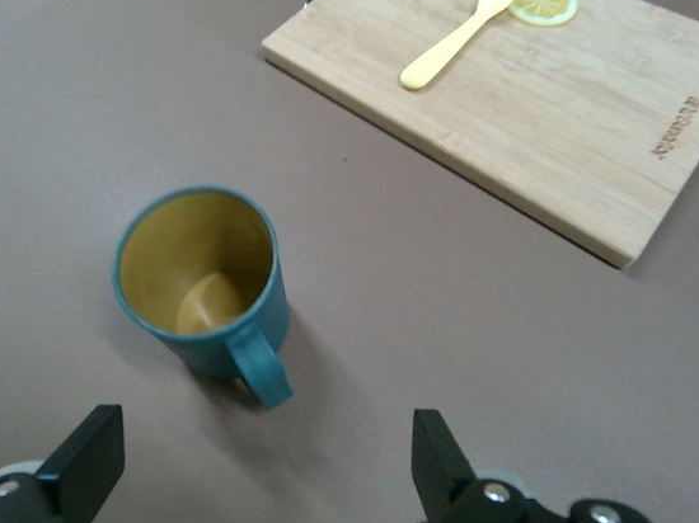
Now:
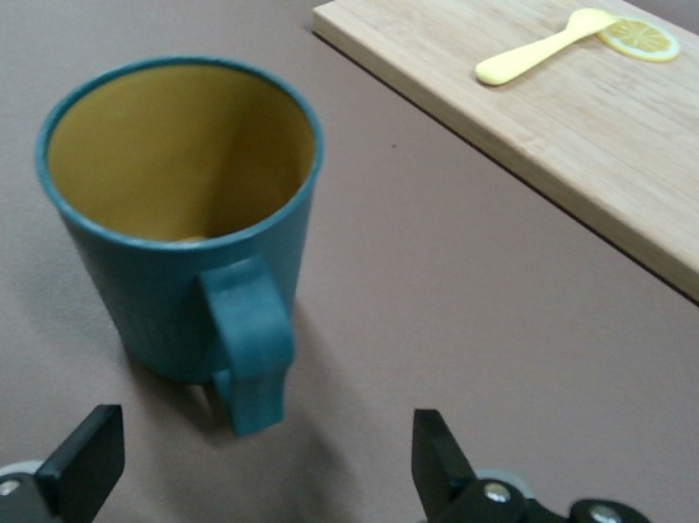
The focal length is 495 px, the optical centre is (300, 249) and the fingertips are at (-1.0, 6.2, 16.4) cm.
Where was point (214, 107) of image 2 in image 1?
[205, 211]
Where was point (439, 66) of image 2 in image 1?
[371, 79]
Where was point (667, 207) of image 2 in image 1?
[555, 174]
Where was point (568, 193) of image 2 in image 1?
[481, 177]
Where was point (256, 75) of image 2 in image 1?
[227, 194]
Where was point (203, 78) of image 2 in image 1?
[195, 199]
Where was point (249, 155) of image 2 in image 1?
[235, 229]
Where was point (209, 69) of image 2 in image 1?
[197, 195]
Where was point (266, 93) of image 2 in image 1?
[235, 201]
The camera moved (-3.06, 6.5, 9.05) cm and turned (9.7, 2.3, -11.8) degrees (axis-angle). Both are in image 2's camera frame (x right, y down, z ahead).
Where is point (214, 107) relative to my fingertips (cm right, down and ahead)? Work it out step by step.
Match in image 1: (205, 211)
Lens distortion: small
Without the rotation = (205, 211) rotated by (-9.7, -2.3, 11.8) degrees = (186, 274)
Parallax in y = 274 − 107 = 167 px
Pixels from centre = 274 − 249 = 25 px
Depth = (focal length × move down − pixels from centre × move ahead) ÷ parallax = (495 × 6.5 − 25 × 9.05) ÷ 167 = (3217.5 − 226.25) ÷ 167 = 2991.25 ÷ 167 = 17.9 cm
Right of the camera = (x − centre x) × depth ÷ focal length = (214 − 300) × 17.9 ÷ 495 = -3.1 cm
Down from the camera = (y − centre y) × depth ÷ focal length = (107 − 249) × 17.9 ÷ 495 = -5.1 cm
From the fingertips = (right, down, depth) − fingertips = (-3.1, -5.1, 17.9) − (-1.0, 6.2, 16.4) = (-2.1, -11.3, 1.5) cm
Would the fingertips close on that exact spot? no
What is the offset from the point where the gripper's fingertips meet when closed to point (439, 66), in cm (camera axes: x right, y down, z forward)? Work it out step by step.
Match in image 1: (371, 79)
Lens distortion: small
Without the rotation = (371, 79) rotated by (-9.7, -2.3, 11.8) degrees = (372, 184)
Parallax in y = 184 − 66 = 118 px
Pixels from centre = 184 − 249 = -65 px
Depth = (focal length × move down − pixels from centre × move ahead) ÷ parallax = (495 × 6.5 − (-65) × 9.05) ÷ 118 = (3217.5 − (-588.25)) ÷ 118 = 3805.75 ÷ 118 = 32.3 cm
Right of the camera = (x − centre x) × depth ÷ focal length = (439 − 300) × 32.3 ÷ 495 = 9.1 cm
Down from the camera = (y − centre y) × depth ÷ focal length = (66 − 249) × 32.3 ÷ 495 = -11.9 cm
From the fingertips = (right, down, depth) − fingertips = (9.1, -11.9, 32.3) − (-1.0, 6.2, 16.4) = (10.1, -18.1, 15.9) cm
Would the fingertips close on that exact spot? no
